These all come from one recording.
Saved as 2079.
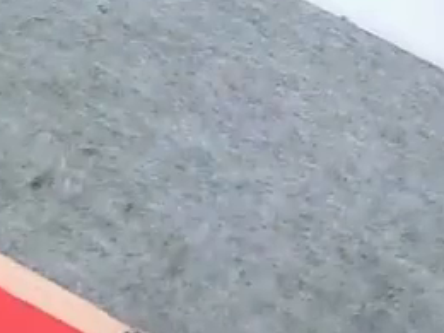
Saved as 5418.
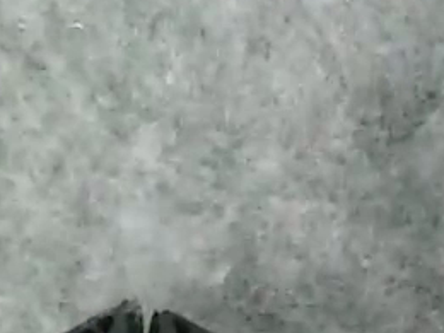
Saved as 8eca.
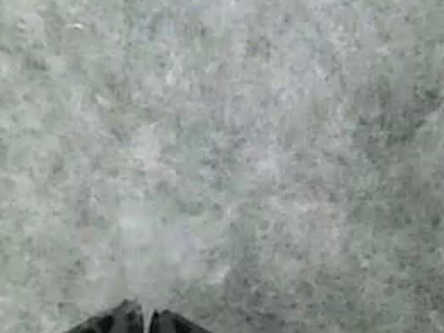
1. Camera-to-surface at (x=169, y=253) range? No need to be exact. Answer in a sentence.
The distance between the camera and the surface at (x=169, y=253) comes out to 14 centimeters.
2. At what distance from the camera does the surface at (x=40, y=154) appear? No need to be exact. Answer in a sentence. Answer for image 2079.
The distance between the camera and the surface at (x=40, y=154) comes out to 24 centimeters.
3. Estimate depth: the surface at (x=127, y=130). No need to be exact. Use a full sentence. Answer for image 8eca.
The camera sees the surface at (x=127, y=130) at a depth of 14 centimeters.
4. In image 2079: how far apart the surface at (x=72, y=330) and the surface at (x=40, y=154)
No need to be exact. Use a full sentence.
The surface at (x=72, y=330) and the surface at (x=40, y=154) are 7 centimeters apart.
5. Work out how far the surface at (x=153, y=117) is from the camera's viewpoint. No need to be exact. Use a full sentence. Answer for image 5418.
The surface at (x=153, y=117) has a depth from the camera of 14 centimeters.
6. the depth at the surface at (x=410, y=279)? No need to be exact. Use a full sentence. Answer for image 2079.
From where the picture was taken, the surface at (x=410, y=279) is about 26 centimeters away.
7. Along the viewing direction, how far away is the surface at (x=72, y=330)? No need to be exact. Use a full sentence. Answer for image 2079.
The distance from the camera to the surface at (x=72, y=330) is 19 centimeters.
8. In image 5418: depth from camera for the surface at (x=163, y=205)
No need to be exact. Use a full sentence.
The estimated depth of the surface at (x=163, y=205) from the camera is 14 centimeters.
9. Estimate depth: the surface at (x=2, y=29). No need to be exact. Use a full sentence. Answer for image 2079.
The camera is separated from the surface at (x=2, y=29) by 28 centimeters.
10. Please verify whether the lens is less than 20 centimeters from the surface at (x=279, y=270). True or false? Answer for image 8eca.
true
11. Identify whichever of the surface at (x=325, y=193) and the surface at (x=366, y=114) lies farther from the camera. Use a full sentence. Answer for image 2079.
From the camera's viewpoint, the farther of the surface at (x=325, y=193) and the surface at (x=366, y=114) is the surface at (x=366, y=114).
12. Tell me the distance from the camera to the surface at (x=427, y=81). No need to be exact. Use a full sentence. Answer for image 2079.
The camera is separated from the surface at (x=427, y=81) by 35 centimeters.
